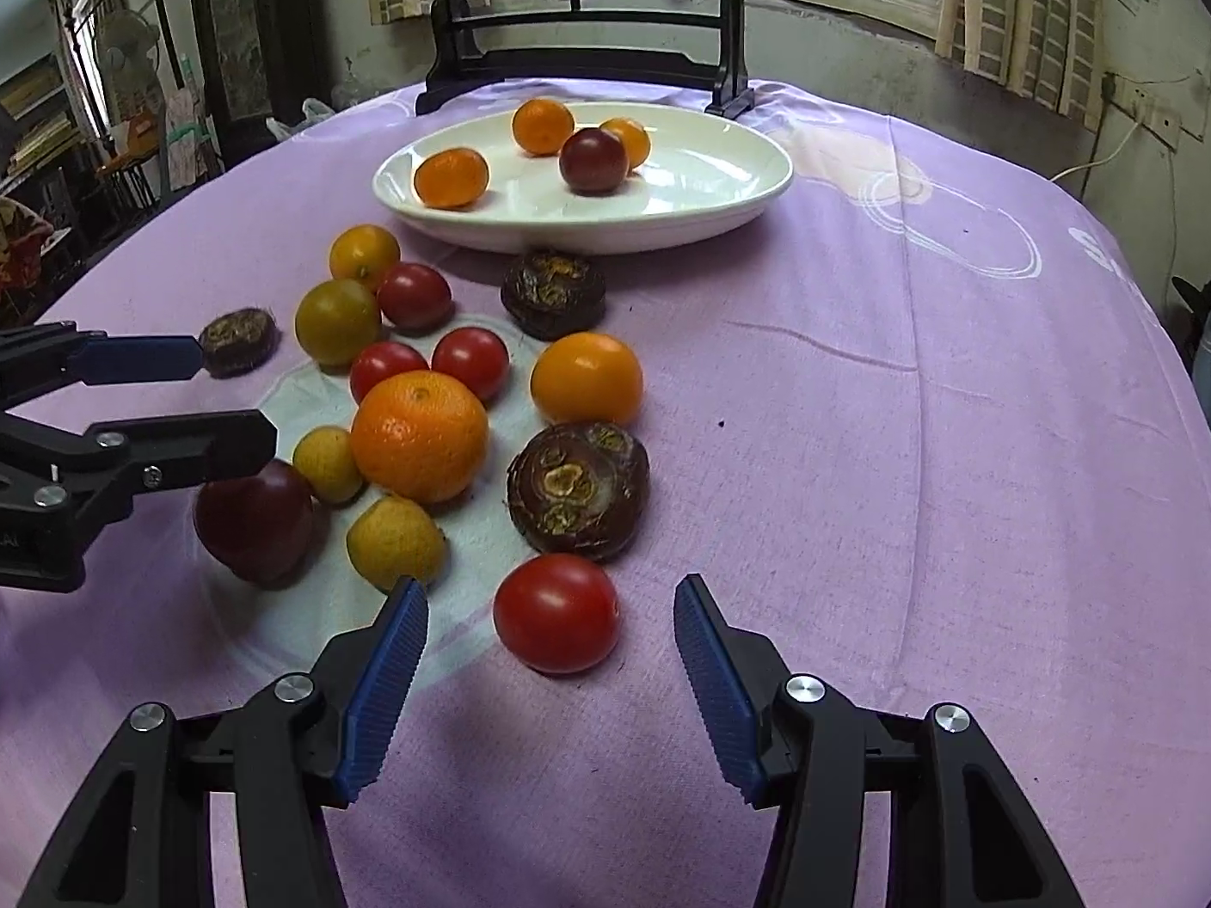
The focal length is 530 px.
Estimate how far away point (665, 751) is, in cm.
11.2
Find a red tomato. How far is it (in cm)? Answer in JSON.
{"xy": [556, 614], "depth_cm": 11.7}
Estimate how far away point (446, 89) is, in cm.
52.7
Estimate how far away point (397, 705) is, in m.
0.090
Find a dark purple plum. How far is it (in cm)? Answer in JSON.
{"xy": [252, 523], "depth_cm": 13.2}
